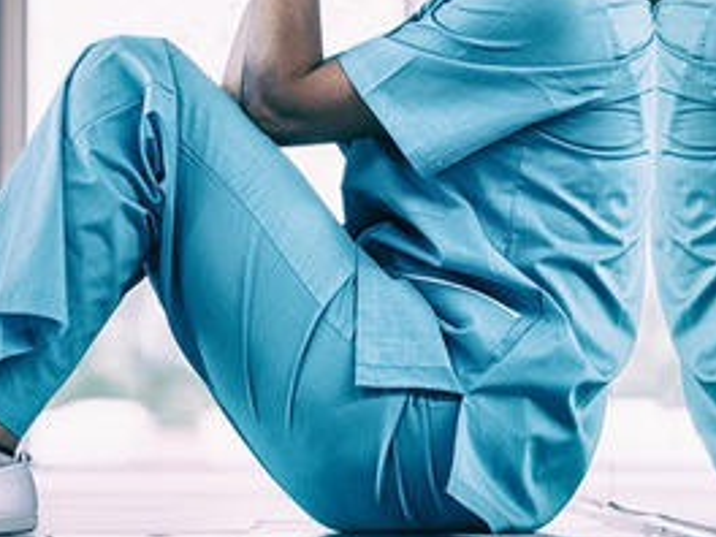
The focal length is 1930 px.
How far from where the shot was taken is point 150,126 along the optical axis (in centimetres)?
210

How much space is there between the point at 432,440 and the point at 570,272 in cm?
25

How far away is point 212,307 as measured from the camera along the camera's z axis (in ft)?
7.03

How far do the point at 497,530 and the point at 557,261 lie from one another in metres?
0.35

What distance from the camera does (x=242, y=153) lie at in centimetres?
212

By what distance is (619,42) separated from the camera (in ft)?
7.25

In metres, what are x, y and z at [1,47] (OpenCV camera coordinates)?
(-2.00, -1.24, 10.81)

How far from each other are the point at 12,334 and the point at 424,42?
1.79 feet

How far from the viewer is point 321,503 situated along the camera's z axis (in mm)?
2259

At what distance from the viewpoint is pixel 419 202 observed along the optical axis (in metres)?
2.16

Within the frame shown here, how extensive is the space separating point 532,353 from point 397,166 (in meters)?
0.26

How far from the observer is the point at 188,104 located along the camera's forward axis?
6.97ft

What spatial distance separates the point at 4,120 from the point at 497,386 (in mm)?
9209

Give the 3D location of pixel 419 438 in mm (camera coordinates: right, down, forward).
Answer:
(66, 183, 2108)

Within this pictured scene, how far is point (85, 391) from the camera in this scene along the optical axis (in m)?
11.4

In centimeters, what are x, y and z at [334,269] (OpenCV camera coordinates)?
(-2, 0, 209)

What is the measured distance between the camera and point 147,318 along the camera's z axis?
11061 mm

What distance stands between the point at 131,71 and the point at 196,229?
19cm
